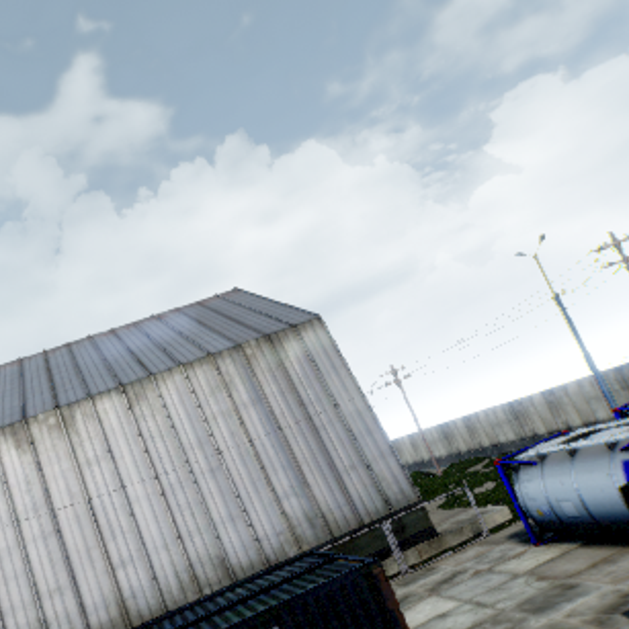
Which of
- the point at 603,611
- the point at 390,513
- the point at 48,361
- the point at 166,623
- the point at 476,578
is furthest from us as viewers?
the point at 48,361

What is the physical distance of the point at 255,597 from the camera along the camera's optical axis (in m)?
15.3

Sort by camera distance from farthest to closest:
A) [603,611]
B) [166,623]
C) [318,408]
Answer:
[318,408] > [166,623] > [603,611]

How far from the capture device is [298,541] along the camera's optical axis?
26394 mm

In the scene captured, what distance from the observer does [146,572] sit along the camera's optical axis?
80.7 feet

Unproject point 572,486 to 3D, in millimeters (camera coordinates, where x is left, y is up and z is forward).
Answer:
(-7334, -5141, 19911)

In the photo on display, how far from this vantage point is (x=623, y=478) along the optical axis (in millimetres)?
18049

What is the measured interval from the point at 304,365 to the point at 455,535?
969 cm

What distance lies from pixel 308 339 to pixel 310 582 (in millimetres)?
17312

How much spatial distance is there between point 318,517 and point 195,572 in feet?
18.1

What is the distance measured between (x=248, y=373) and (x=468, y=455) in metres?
33.5

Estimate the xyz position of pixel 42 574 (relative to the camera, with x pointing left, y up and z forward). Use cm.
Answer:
(1058, -1020, 2375)

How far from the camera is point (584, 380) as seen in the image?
42887 millimetres

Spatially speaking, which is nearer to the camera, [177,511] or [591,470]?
[591,470]

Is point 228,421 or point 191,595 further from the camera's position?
point 228,421

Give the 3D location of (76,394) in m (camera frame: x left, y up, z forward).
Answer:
(10.87, -3.79, 28.47)

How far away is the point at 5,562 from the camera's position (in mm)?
23690

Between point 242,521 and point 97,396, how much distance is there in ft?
27.5

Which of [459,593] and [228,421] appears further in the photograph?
[228,421]

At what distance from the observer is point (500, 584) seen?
19698mm

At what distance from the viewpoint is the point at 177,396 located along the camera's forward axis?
28.6m

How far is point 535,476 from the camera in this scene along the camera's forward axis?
21.5 m

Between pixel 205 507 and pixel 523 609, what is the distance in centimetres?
1351
